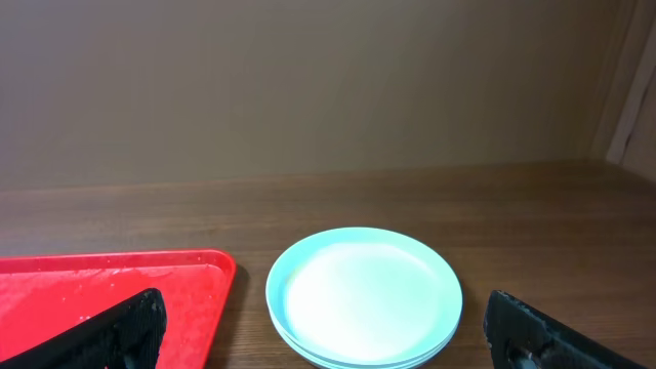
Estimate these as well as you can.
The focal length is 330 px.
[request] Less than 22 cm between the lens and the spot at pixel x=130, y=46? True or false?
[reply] False
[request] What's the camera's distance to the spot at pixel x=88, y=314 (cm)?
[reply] 33.4 cm
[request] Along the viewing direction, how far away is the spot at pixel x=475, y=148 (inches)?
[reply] 24.2 in
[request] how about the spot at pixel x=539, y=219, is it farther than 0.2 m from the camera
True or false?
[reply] True
